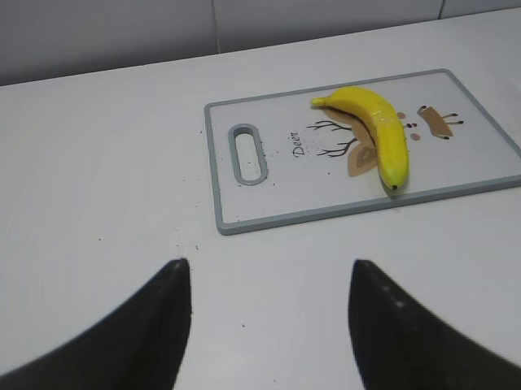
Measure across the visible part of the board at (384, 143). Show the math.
Real size ≈ 36.3 cm
Edges: (210, 170), (499, 127)
Size in the image = √((499 - 210)² + (170 - 127)²) = 292 px
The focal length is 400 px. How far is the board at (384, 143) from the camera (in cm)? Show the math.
Distance from the camera = focal length · real size / size in the image = 400 · 36.3 / 292 = 49.7 cm
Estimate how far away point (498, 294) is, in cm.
36.6
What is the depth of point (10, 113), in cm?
58.2
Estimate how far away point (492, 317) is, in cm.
35.3
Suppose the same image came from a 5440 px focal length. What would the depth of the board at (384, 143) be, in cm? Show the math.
Distance from the camera = focal length · real size / size in the image = 5440 · 36.3 / 292 = 676.3 cm
